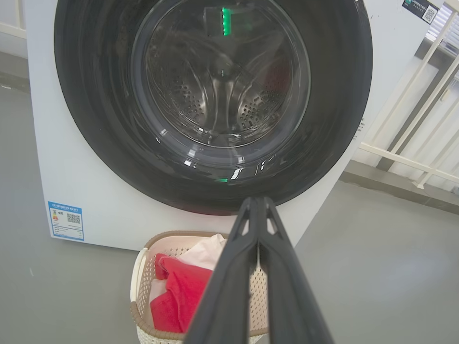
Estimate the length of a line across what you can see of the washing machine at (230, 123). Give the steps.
Real span ≈ 61.7 cm
Opposite edges: (34, 123), (370, 123)
Apparent span = 370 - 34 = 336 px
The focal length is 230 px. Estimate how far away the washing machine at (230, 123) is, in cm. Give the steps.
Depth = focal length · real span / apparent span = 230 · 61.7 / 336 = 42.2 cm
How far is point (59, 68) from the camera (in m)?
0.334
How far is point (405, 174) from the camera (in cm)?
169.0
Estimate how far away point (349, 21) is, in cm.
34.3
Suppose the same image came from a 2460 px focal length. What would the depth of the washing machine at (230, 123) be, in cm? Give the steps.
Depth = focal length · real span / apparent span = 2460 · 61.7 / 336 = 451.7 cm
